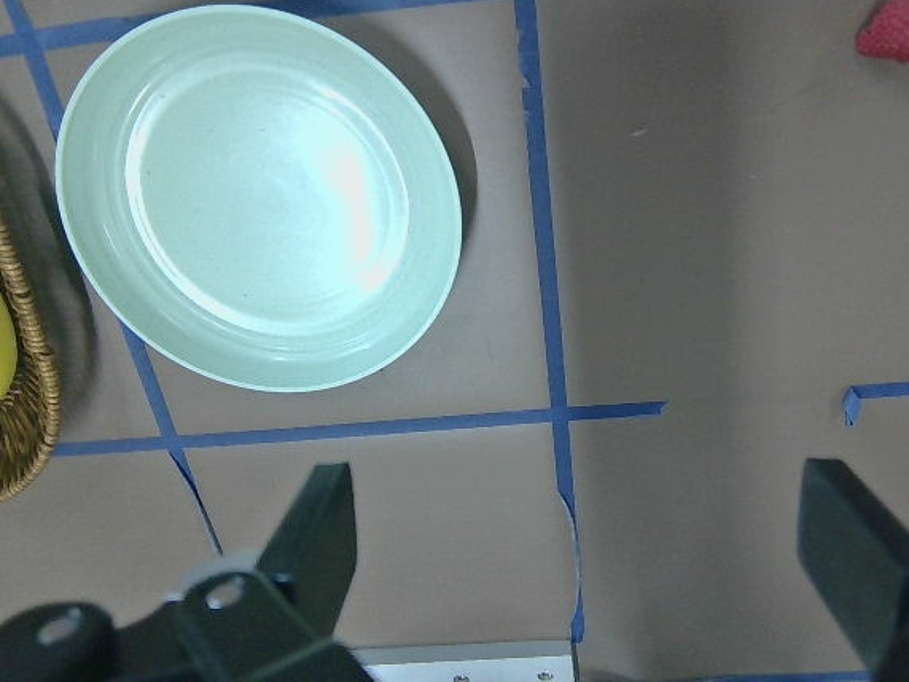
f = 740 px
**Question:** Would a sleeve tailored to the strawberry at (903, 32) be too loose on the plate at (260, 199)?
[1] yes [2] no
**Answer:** [2]

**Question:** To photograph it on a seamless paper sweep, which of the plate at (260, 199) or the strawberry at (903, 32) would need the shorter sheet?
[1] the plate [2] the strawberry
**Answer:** [2]

